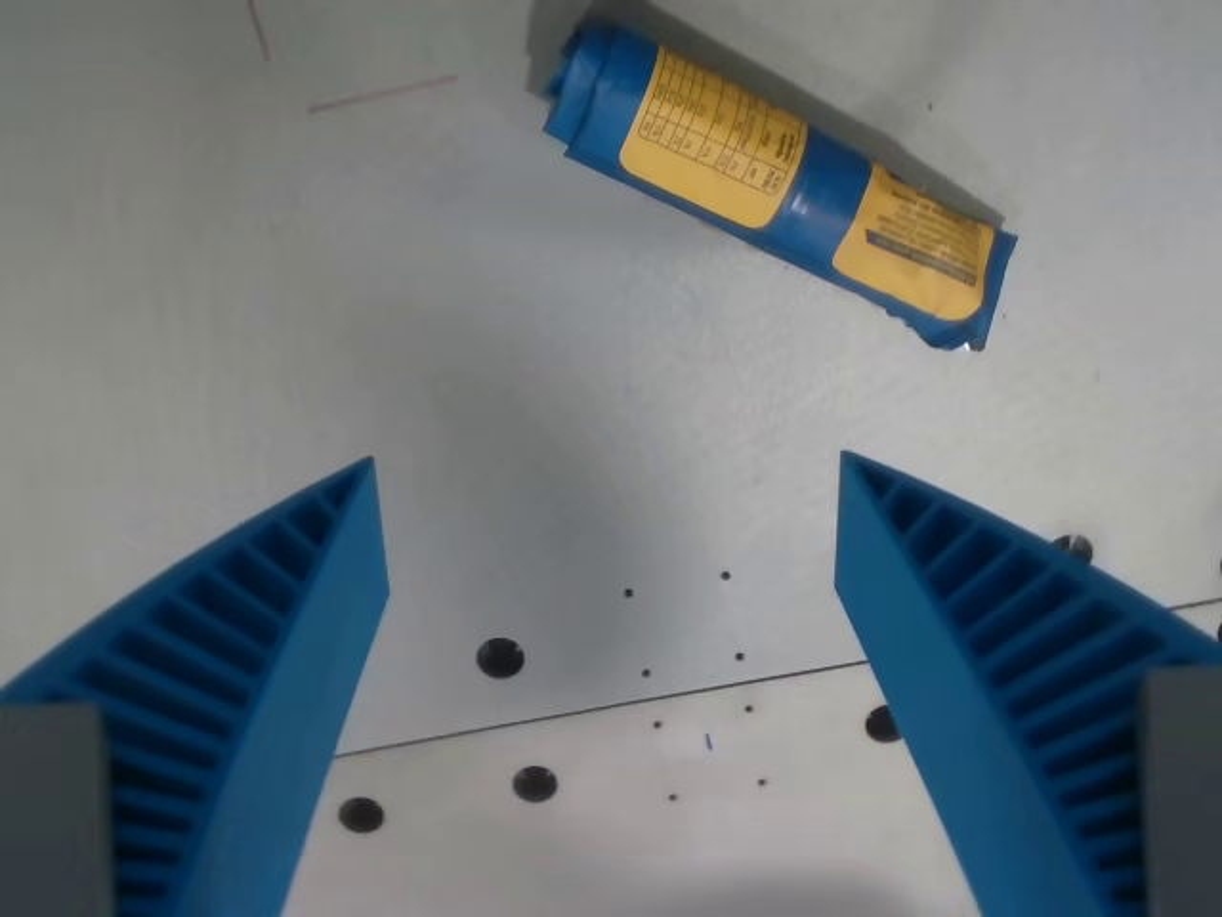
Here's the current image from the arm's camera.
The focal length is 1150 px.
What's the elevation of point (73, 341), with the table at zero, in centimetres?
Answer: 0.0 cm
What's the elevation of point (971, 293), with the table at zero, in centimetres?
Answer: 2.7 cm
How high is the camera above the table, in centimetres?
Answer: 36.2 cm
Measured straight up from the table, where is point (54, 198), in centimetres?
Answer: 0.0 cm
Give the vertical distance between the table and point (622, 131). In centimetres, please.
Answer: 2.5 cm
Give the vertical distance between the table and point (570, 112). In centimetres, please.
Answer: 2.1 cm
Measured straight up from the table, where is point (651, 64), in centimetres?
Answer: 2.5 cm
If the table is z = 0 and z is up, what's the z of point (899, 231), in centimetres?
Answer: 2.6 cm
